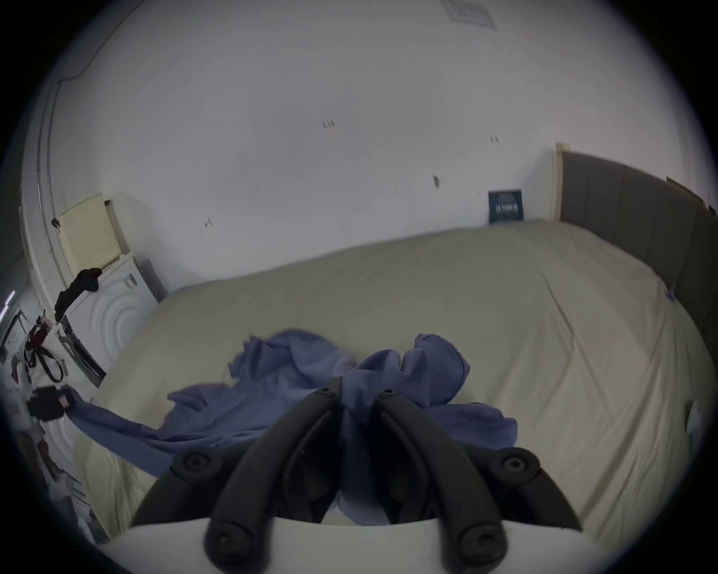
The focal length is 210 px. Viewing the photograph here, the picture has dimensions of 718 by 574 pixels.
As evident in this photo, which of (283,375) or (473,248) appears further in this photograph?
(473,248)

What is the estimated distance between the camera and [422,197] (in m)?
0.729

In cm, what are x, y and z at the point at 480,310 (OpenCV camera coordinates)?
(23.1, 4.4, 36.1)

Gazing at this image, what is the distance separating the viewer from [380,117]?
1.899ft

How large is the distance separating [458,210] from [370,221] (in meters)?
0.357

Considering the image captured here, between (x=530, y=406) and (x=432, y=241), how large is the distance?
0.571 metres

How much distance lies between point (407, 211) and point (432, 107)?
419 mm

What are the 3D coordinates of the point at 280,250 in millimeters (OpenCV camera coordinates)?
(-333, -158, 854)

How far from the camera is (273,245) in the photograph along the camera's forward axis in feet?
2.765

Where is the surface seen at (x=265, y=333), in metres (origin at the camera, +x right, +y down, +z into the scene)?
(-0.217, 0.106, 0.454)

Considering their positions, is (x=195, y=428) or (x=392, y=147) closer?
(x=195, y=428)

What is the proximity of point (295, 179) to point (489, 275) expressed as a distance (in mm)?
706

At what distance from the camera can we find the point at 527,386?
213 mm

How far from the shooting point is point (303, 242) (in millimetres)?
835

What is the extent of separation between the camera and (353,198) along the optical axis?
739mm

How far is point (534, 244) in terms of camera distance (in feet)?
1.645

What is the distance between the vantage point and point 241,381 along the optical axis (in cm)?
32.9

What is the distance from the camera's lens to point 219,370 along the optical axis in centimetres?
37.3

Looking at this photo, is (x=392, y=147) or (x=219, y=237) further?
(x=219, y=237)

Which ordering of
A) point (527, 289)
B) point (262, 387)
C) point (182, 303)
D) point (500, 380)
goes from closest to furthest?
1. point (500, 380)
2. point (262, 387)
3. point (527, 289)
4. point (182, 303)

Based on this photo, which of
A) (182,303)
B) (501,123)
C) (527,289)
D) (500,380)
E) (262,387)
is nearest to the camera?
(500,380)

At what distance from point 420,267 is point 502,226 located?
42.8 cm

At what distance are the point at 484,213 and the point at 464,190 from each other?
13.5cm
